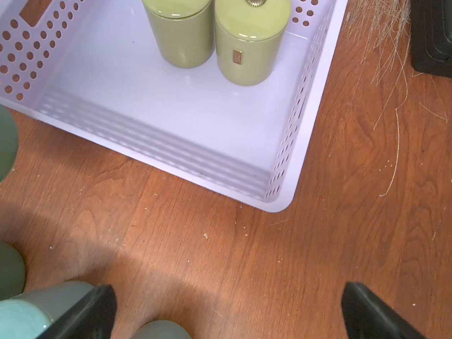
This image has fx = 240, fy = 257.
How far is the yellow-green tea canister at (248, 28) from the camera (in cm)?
24.0
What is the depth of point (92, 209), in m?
0.275
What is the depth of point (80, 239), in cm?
26.7
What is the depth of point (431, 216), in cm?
28.1
